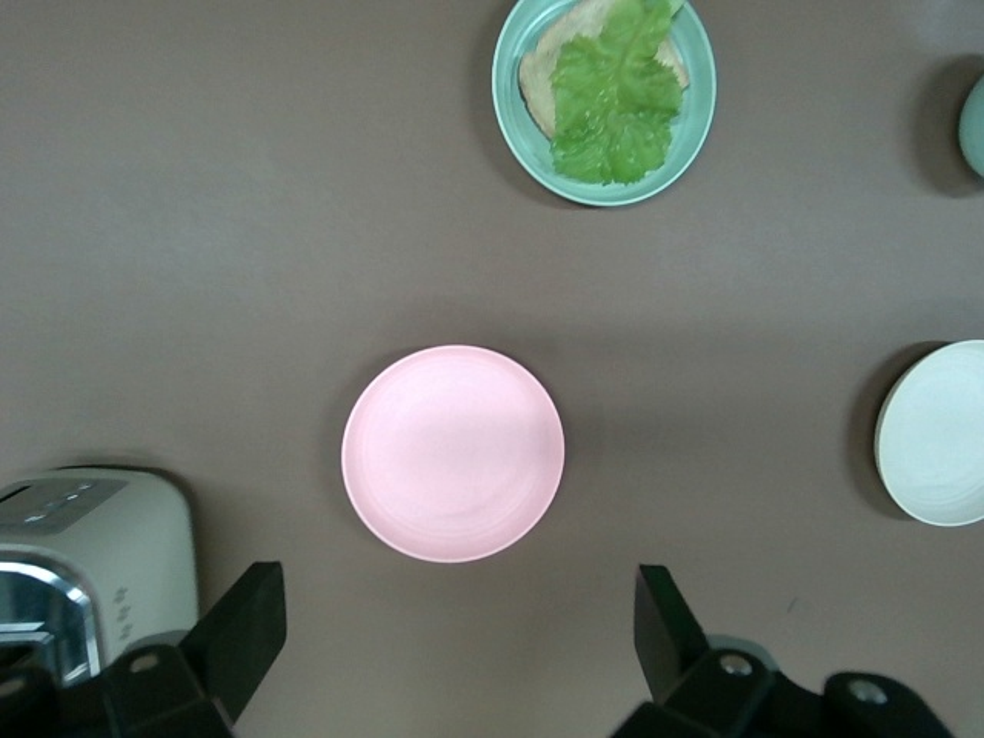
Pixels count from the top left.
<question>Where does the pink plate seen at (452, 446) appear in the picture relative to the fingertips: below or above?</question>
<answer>In the picture, the pink plate seen at (452, 446) is above the fingertips.</answer>
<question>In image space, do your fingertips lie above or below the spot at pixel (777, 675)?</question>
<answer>In the photo, the fingertips are above the spot at pixel (777, 675).</answer>
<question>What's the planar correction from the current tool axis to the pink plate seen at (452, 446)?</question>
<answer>Move 3.1 centimetres to the left and 3.8 centimetres down.</answer>
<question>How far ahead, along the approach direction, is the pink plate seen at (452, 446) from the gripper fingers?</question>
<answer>Around 38.8 centimetres forward.</answer>
